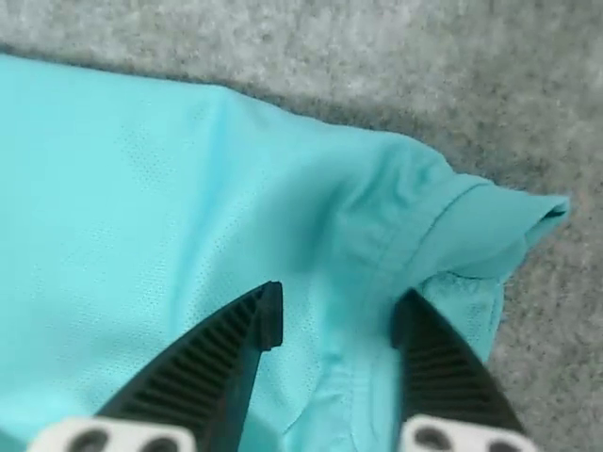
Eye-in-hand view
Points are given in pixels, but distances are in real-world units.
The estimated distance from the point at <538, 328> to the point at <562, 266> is 0.9 inches.
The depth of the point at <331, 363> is 5.4 inches.
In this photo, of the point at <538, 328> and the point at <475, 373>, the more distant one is the point at <538, 328>.
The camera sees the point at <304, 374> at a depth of 5.4 inches.
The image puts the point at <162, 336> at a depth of 5.4 inches.
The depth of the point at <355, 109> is 5.5 inches.
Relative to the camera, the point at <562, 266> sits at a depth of 5.8 inches.
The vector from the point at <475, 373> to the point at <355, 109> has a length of 3.5 inches.
